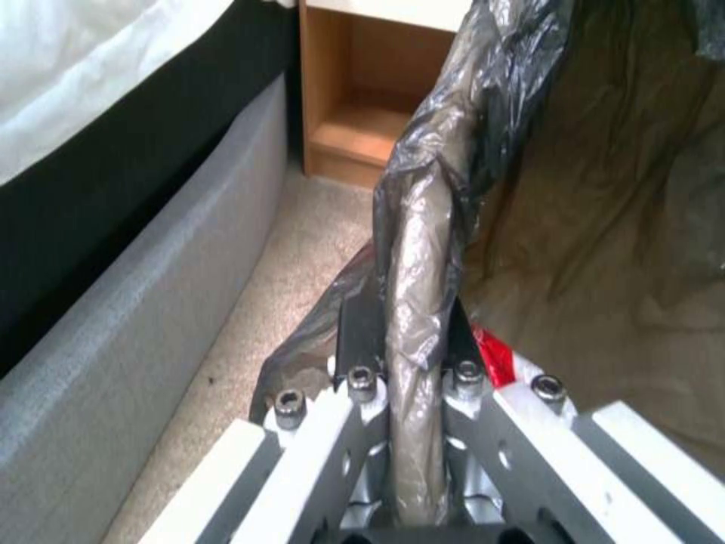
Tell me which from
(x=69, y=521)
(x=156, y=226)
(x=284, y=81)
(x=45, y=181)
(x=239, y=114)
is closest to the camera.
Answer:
(x=45, y=181)

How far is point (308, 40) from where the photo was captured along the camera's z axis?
729mm

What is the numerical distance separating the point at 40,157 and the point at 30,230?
5.9 cm

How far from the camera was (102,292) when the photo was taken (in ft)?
1.30

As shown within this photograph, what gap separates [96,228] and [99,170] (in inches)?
1.91

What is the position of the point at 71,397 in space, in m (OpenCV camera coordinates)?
(-0.282, 0.089, 0.353)

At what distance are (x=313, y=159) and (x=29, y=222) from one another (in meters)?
0.58

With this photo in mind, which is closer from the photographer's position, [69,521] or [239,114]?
[69,521]

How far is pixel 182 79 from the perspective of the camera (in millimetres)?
457

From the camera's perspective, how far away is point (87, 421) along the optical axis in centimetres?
37.7

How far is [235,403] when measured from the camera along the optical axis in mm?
516

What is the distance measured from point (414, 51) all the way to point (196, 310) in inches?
28.85

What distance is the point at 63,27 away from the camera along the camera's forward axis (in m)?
0.27

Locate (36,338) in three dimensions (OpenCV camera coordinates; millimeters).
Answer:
(-320, 46, 357)

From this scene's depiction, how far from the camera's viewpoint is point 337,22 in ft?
2.78

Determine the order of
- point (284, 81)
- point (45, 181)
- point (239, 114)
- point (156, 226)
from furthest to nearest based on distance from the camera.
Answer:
point (284, 81) > point (239, 114) > point (156, 226) > point (45, 181)

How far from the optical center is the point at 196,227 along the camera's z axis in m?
0.50

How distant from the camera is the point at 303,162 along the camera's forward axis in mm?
880

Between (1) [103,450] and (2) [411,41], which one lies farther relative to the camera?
(2) [411,41]

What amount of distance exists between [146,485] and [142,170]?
0.29 m

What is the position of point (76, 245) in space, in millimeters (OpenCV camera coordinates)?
(-293, -23, 374)

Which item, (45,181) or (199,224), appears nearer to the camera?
(45,181)

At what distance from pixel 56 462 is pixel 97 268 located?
5.98 inches
